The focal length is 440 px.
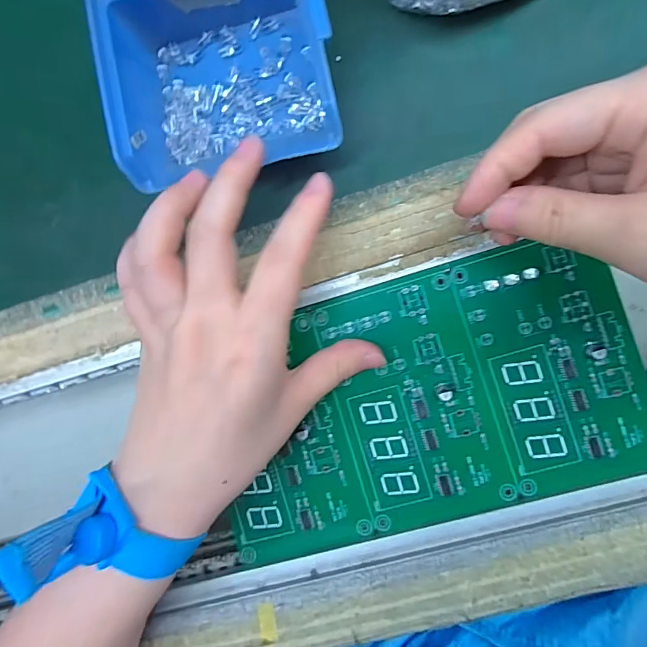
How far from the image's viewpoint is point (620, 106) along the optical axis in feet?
0.398

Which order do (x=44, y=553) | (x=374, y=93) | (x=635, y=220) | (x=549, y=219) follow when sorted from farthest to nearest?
(x=374, y=93) > (x=44, y=553) > (x=549, y=219) > (x=635, y=220)

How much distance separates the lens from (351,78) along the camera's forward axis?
0.216 m

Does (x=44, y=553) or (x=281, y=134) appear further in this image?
(x=281, y=134)

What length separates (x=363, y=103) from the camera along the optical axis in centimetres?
21.5

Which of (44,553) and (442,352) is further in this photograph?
(442,352)

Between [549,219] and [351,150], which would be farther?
[351,150]

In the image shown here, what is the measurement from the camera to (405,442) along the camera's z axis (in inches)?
9.44

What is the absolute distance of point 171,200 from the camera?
0.174 metres

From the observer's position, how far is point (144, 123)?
0.209m

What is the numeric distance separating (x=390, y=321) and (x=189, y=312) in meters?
0.104

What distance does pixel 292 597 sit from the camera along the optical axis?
0.249m

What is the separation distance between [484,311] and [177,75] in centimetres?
20.8

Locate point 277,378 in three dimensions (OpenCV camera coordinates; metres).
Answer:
(-0.019, 0.022, 0.192)

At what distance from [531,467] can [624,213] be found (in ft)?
0.478

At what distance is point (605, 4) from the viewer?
0.622 feet

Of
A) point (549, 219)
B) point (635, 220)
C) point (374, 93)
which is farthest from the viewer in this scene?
point (374, 93)

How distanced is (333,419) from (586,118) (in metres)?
0.182

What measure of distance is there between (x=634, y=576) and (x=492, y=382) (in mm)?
107

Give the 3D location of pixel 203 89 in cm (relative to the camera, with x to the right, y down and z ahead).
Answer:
(-6.4, -12.7, 22.5)

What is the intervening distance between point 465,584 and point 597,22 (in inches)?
11.16

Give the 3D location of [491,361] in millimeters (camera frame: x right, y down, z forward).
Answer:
(88, 18, 227)

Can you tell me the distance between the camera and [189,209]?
0.178 meters
